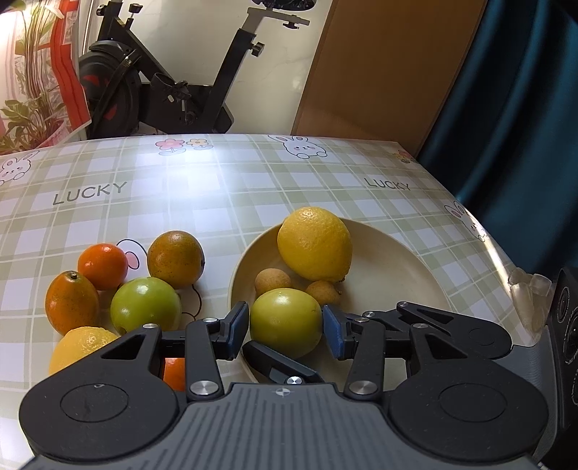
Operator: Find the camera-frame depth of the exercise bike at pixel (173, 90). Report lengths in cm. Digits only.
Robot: 66.0
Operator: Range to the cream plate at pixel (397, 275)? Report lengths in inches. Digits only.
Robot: 9.5
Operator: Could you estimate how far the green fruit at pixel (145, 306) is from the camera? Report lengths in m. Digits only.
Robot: 0.138
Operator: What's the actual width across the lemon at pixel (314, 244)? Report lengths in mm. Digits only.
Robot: 58
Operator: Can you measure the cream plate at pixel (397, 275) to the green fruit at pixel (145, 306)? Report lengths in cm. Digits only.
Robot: 21.6
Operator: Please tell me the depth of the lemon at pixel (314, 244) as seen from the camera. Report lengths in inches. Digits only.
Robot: 7.5
